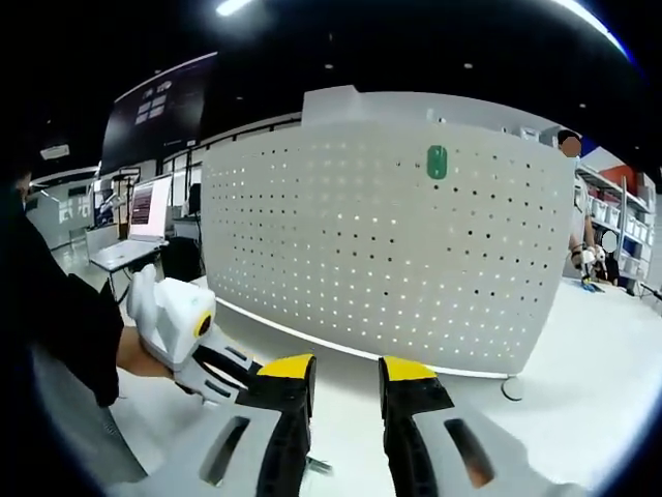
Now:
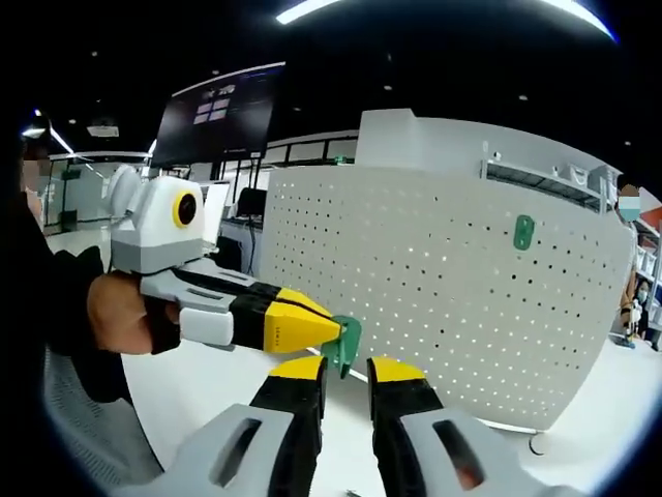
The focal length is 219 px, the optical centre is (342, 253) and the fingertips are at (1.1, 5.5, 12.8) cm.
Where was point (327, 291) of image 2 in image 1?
[281, 273]
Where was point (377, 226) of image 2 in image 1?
[318, 192]
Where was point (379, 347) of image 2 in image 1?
[341, 322]
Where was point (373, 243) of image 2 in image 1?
[319, 215]
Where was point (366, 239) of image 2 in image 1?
[311, 211]
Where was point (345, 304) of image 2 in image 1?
[301, 284]
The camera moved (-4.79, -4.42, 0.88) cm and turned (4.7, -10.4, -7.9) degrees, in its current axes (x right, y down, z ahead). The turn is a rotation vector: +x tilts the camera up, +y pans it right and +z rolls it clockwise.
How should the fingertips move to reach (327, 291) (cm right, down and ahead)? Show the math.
Match in image 1: (281, 273)
Lens distortion: small
Without the rotation = (281, 273) rotated by (-4.7, 10.4, 7.9) degrees = (318, 285)
Disparity in x = 318 - 327 = -9 px, too small to triangulate
Estimated depth ≈ 39.1 cm
Right of the camera = (x - centre x) * depth / focal length = (327 - 342) * 39.1 / 219 = -2.7 cm
Down from the camera = (y - centre y) * depth / focal length = (291 - 253) * 39.1 / 219 = 6.8 cm
Offset = (right, down, depth) - fingertips = (-2.7, 6.8, 39.1) - (1.1, 5.5, 12.8) = (-3.8, 1.3, 26.3) cm
Would closing now pinch that exact spot? no
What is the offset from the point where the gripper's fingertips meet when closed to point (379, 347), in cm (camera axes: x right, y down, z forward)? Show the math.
Match in image 1: (341, 322)
Lens distortion: too large to triangulate
Estimated depth ≈ 33.8 cm
Right of the camera ≈ 6.1 cm
Down from the camera ≈ 15.7 cm
Offset = (right, down, depth) - fingertips = (6.1, 15.7, 33.8) - (1.1, 5.5, 12.8) = (5.0, 10.2, 21.0) cm
Would closing now pinch that exact spot? no
